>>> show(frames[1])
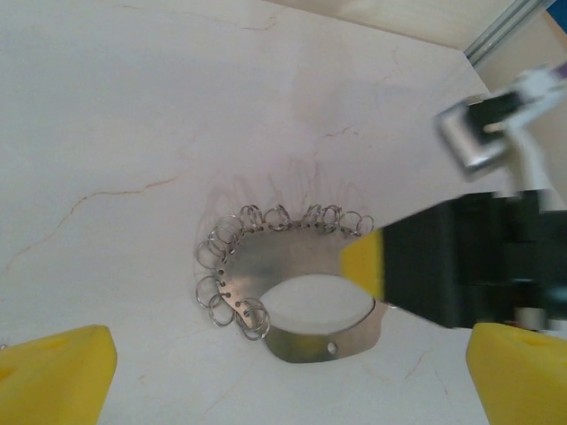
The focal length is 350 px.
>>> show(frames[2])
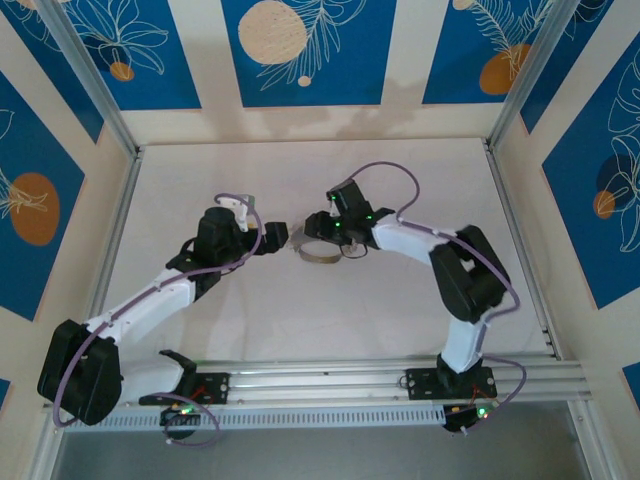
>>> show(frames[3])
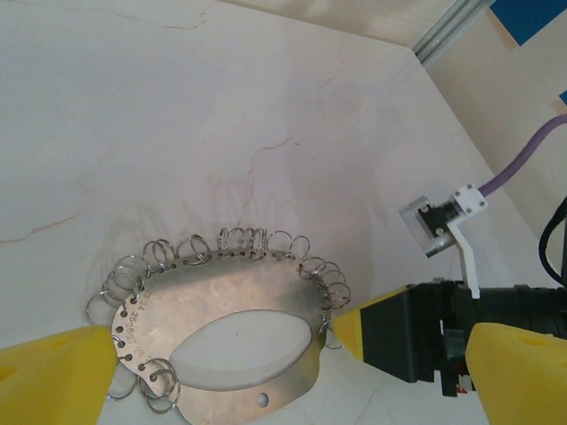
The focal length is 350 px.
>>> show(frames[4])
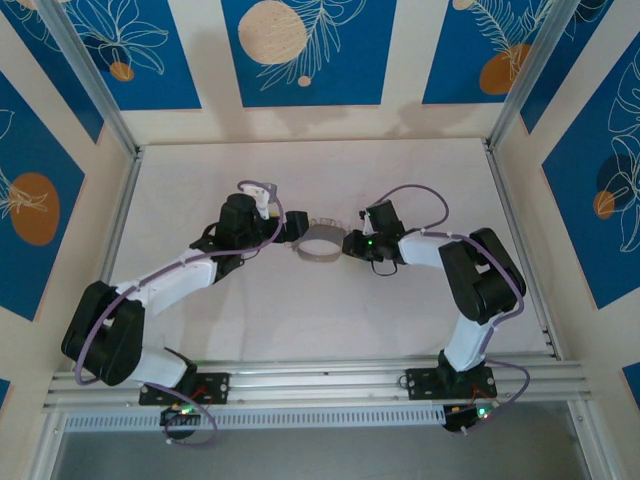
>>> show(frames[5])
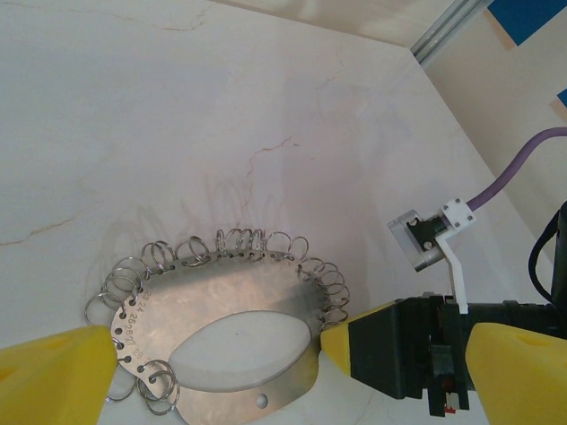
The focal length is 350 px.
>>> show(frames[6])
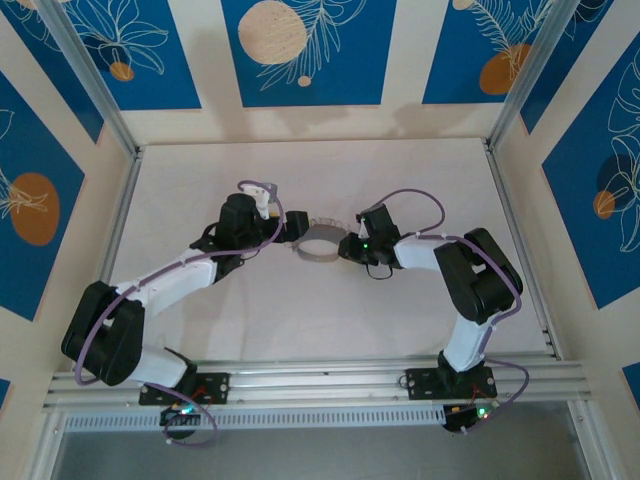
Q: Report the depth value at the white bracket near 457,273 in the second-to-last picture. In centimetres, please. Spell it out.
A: Twenty-three centimetres
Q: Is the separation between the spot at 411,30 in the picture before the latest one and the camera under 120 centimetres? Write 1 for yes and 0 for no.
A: 1
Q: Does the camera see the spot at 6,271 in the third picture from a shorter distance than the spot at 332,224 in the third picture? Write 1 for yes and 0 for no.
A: 1
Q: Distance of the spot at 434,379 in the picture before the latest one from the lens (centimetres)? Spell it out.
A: Twenty-one centimetres
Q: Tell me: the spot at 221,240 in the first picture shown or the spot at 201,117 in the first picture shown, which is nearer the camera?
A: The spot at 221,240 in the first picture shown
